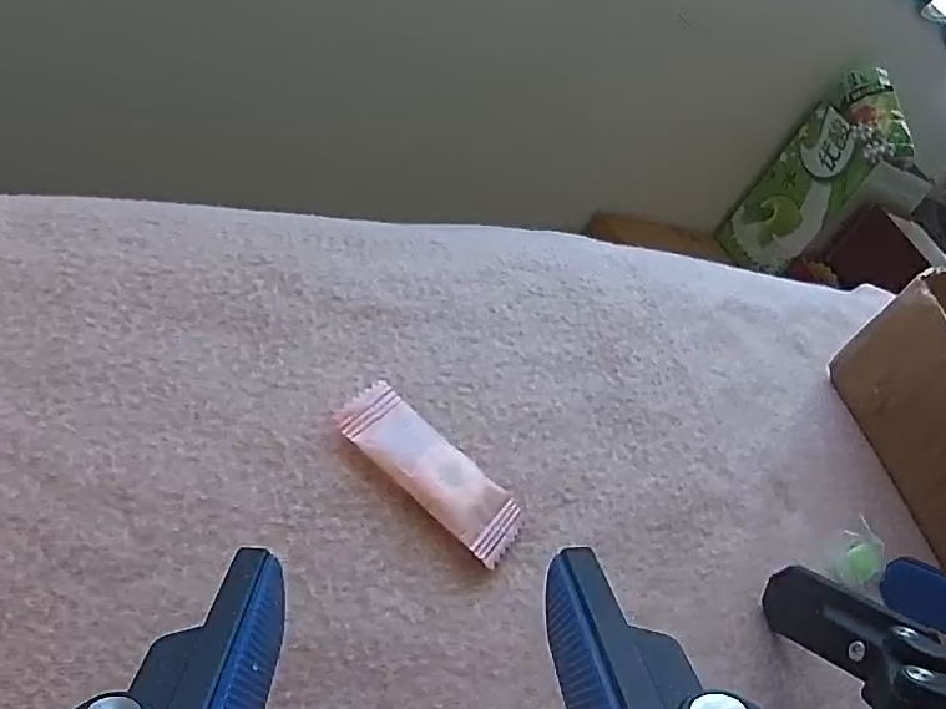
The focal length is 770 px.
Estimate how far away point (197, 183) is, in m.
0.63
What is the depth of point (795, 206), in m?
0.85
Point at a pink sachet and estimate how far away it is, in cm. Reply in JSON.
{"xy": [428, 472], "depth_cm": 16.9}
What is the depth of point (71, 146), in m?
0.55
